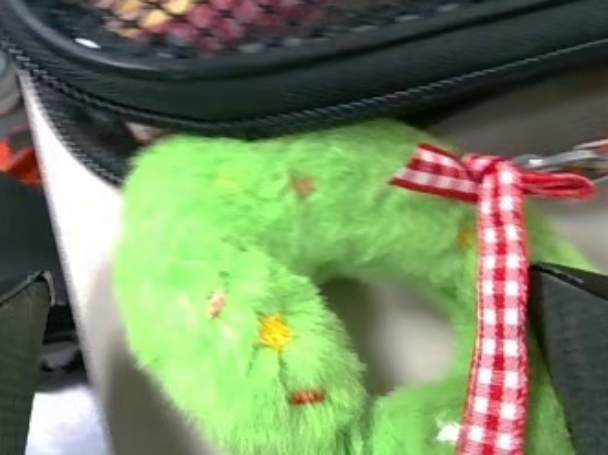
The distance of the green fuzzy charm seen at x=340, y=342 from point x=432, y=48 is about five centimetres.
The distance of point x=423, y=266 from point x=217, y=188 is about three centimetres.
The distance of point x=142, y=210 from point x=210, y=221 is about one centimetre.
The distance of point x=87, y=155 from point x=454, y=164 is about six centimetres.
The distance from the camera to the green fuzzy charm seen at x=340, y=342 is ten centimetres.
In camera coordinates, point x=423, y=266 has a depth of eleven centimetres.
